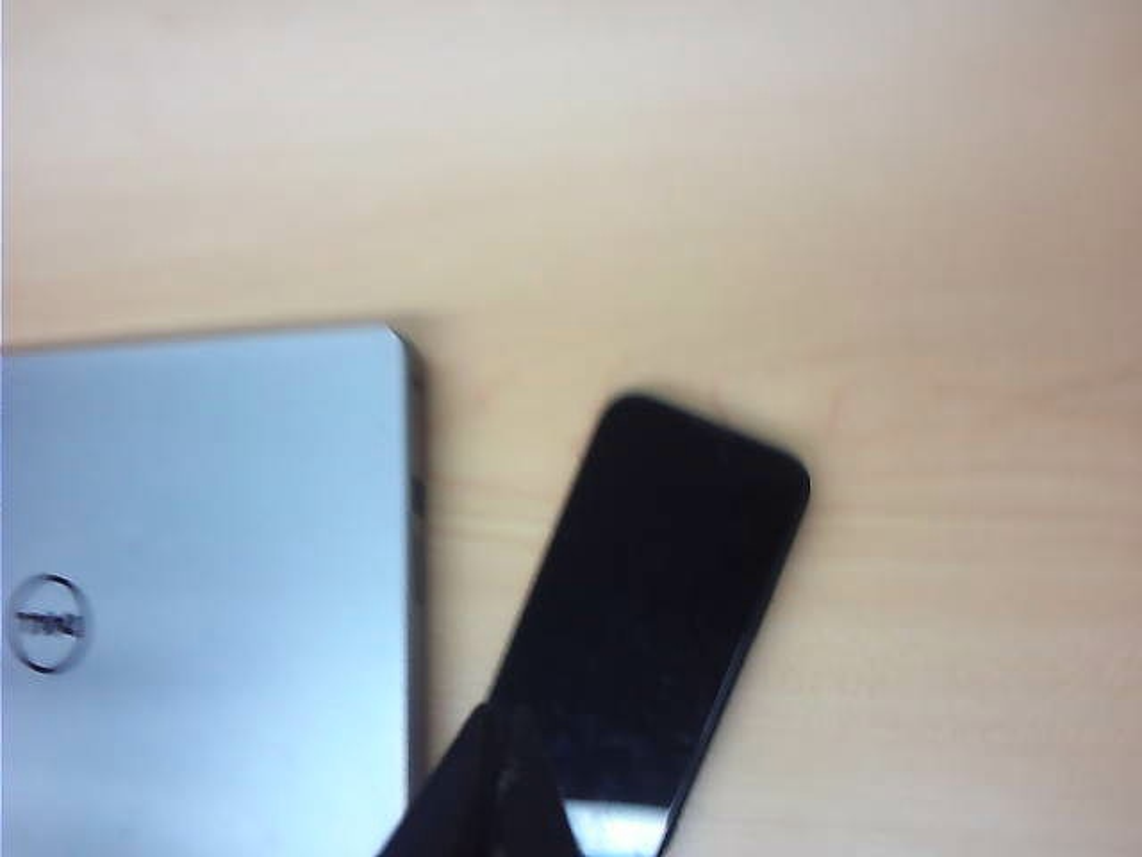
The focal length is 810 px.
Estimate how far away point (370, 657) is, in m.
0.31
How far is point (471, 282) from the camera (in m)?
0.33
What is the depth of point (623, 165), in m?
0.32
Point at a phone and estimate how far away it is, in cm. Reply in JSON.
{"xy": [655, 579], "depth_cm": 29.3}
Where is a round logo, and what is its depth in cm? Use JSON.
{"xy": [49, 615], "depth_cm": 34.2}
